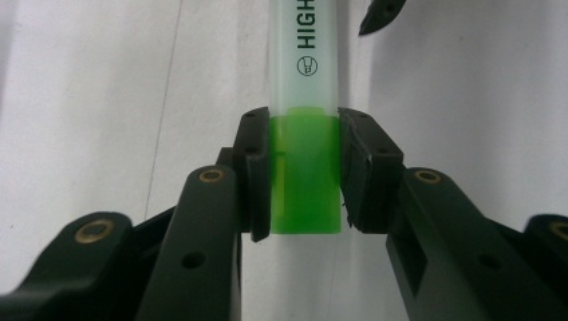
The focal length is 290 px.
how far is it the spot at pixel [327, 245] to the spot at pixel [563, 174]
Use centimeters.
Answer: 10.9 cm
Measure the spot at pixel [552, 98] to the spot at pixel [142, 162], straight line. Use centimeters.
Answer: 19.5 cm
How far is the spot at pixel [409, 96] away from the spot at pixel [111, 155] (centimeters)?
Answer: 14.8 cm
Distance of the spot at pixel [409, 96] from the lens (centimeters)?
Answer: 13.7 cm
What's the distance to the spot at pixel [142, 162] from the camera position (centimeters)?
Answer: 14.3 cm
What distance separates the spot at pixel [60, 145] from the camera (centimeters)?
Answer: 14.7 cm
How far does the spot at pixel [563, 174] lie from the point of view of this shot (centimeters)?
Answer: 12.8 cm
From the camera, how far is the spot at pixel [552, 98] (centimeters)?
Answer: 13.1 cm
